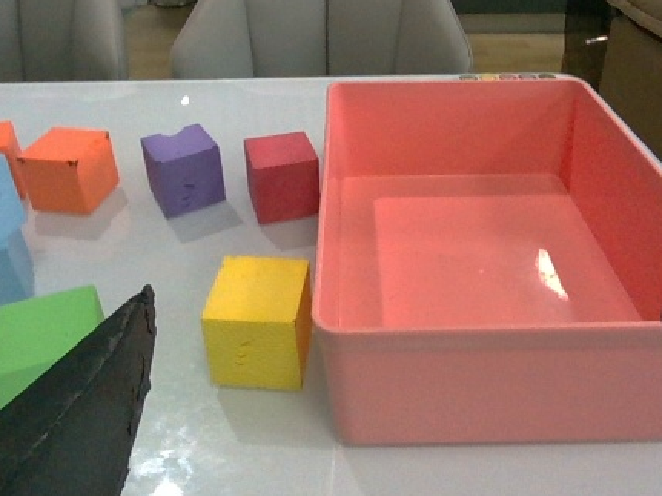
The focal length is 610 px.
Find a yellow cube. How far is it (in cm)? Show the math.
Location: (257, 320)
Edges: (253, 388), (259, 257)
Size in the image = sqrt((259 - 253)^2 + (388 - 257)^2) = 131 px
True size ≈ 8.6 cm
Distance from the camera = focal length * true size / size in the image = 610 * 8.6 / 131 = 40.0 cm
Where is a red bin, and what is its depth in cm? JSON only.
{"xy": [518, 380], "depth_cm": 33.2}
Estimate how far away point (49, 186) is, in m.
0.576
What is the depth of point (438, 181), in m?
0.622
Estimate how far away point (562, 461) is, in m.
0.361
